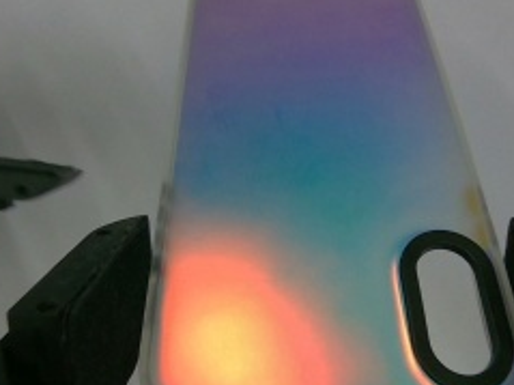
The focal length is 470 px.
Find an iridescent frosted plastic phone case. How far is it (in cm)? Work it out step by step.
Location: (325, 186)
Edge pixels: (167, 198), (479, 189)
Apparent size = √((479 - 167)² + (198 - 189)²) = 312 px
Actual size ≈ 6.2 cm
Distance from the camera = focal length × actual size / apparent size = 470 × 6.2 / 312 = 9.3 cm
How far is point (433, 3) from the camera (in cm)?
25.6
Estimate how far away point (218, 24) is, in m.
0.133
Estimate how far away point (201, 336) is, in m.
0.078
